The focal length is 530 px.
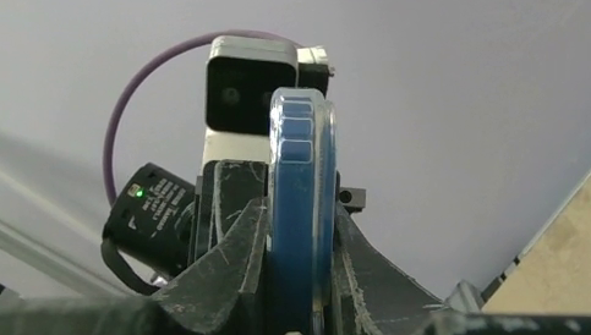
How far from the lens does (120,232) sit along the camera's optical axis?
1.004ft

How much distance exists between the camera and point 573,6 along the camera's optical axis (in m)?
0.652

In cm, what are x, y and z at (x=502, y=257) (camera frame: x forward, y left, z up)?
(77.4, -30.2, -13.1)

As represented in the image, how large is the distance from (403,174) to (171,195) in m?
0.497

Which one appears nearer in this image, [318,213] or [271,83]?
[318,213]

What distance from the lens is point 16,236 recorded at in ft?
2.567

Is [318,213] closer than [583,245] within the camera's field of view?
Yes

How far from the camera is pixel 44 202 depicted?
88.7 centimetres

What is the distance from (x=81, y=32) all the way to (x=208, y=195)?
633 mm

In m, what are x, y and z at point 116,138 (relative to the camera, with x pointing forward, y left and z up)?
(0.822, 0.276, 0.045)

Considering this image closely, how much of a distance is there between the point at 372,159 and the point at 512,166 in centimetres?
19.2

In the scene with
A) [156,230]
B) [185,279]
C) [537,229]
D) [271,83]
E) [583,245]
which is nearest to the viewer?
[185,279]

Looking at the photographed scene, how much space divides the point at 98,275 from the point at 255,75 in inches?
26.05

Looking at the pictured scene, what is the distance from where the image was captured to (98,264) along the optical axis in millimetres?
904

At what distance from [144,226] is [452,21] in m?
0.522

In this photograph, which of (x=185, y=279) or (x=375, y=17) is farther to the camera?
(x=375, y=17)

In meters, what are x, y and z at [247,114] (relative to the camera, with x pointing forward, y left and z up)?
(0.257, 0.023, 0.026)

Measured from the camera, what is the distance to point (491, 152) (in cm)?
72.7

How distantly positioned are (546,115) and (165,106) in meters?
0.536

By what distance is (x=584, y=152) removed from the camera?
0.707m

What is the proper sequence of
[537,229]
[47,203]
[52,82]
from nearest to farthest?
1. [537,229]
2. [52,82]
3. [47,203]

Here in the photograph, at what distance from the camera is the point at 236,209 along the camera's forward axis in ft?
0.728

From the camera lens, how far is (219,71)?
0.805ft
